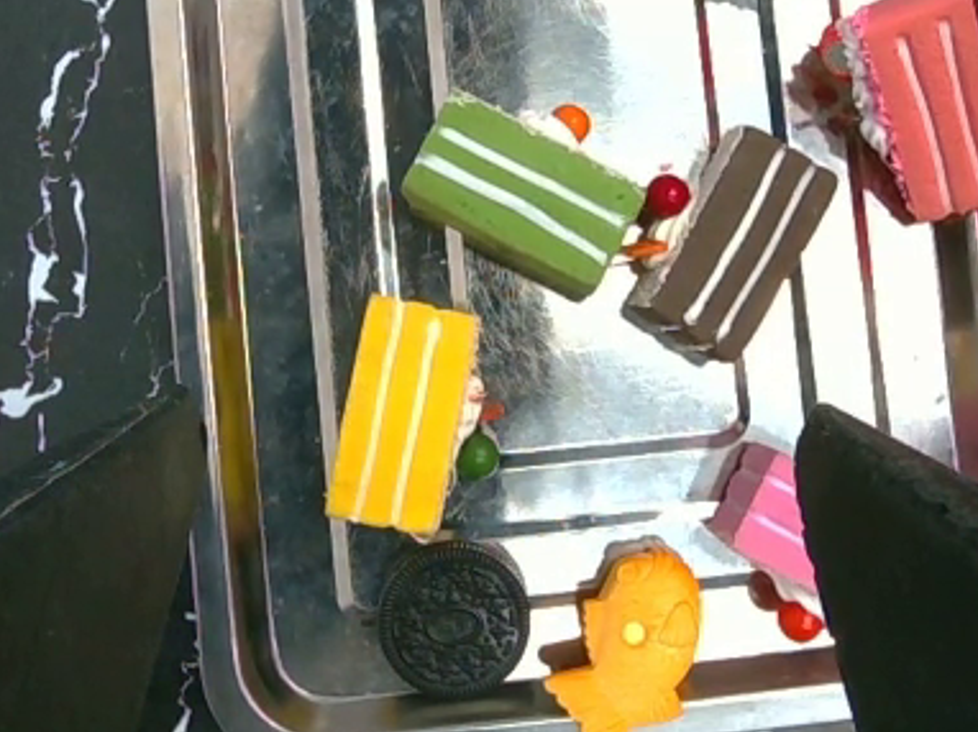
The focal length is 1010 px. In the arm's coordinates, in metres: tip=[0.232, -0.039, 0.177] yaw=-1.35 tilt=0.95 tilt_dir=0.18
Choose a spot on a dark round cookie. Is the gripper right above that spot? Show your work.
Dark round cookie: at (454, 612)
Where the gripper would land: (476, 400)
Offset right in the image: about -0.006 m
Offset up in the image: about -0.062 m
Image right, in the arm's axes = (cos(yaw), sin(yaw)) = (cos(-1.35), sin(-1.35)) = (0.219, -0.976)
Image up, in the arm's axes = (-sin(yaw), cos(yaw)) = (0.976, 0.219)
Move = offset right * image right + offset up * image up = -0.006 * (0.219, -0.976) + (-0.062) * (0.976, 0.219) = (-0.062, -0.008) m
New position = tip + move = (0.232, -0.039) + (-0.062, -0.008) = (0.170, -0.047) m
Distance to move = sqrt((-0.062)^2 + (-0.008)^2) = 0.063 m
Lined up (within 0.02 m)? 0.063 >= 0.02, so no
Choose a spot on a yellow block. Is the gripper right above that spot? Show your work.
Yellow block: at (413, 362)
Where the gripper would land: (476, 400)
Offset right in the image: about -0.018 m
Offset up in the image: about 0.011 m
Image right, in the arm's axes = (cos(yaw), sin(yaw)) = (cos(-1.35), sin(-1.35)) = (0.219, -0.976)
Image up, in the arm's axes = (-sin(yaw), cos(yaw)) = (0.976, 0.219)
Move = offset right * image right + offset up * image up = -0.018 * (0.219, -0.976) + 0.011 * (0.976, 0.219) = (0.007, 0.020) m
New position = tip + move = (0.232, -0.039) + (0.007, 0.020) = (0.239, -0.019) m
Distance to move = sqrt(0.007^2 + 0.020^2) = 0.021 m
Lined up (within 0.02 m)? 0.021 >= 0.02, so no
